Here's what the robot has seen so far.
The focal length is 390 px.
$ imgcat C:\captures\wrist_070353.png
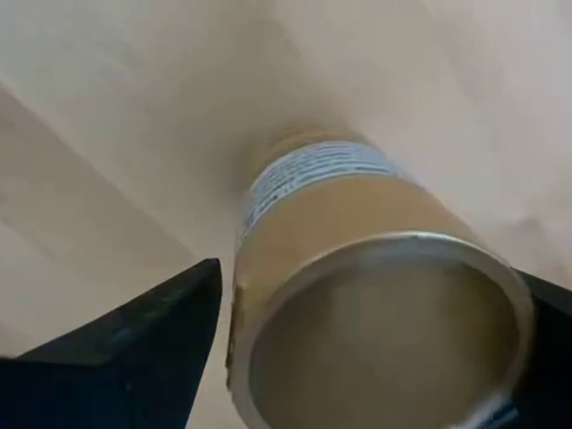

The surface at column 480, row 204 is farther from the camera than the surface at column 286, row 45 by 3.4 cm.
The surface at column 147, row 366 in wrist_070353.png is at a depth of 6.9 cm.
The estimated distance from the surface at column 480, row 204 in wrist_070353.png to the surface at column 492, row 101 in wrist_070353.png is 4.9 cm.
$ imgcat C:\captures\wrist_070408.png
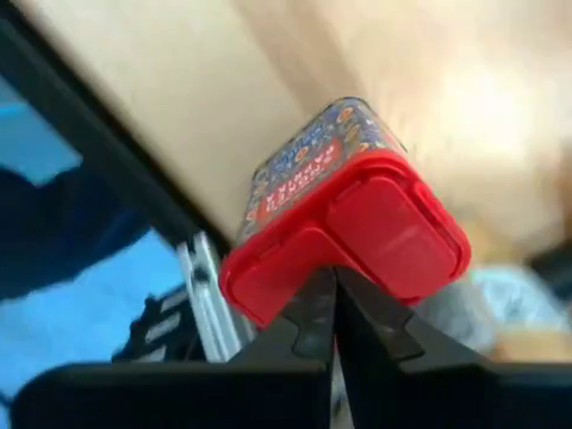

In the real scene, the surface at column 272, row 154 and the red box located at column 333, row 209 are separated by 9.1 cm, point to point.
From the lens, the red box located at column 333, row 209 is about 9.4 cm away.
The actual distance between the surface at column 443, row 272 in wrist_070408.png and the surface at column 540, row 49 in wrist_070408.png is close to 11.1 cm.
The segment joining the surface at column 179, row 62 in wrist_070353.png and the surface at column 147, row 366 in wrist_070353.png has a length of 11.9 cm.
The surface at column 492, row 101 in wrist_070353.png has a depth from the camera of 16.7 cm.
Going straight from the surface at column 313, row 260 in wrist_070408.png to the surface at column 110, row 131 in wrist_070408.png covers 12.5 cm.
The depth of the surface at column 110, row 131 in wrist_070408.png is 17.8 cm.
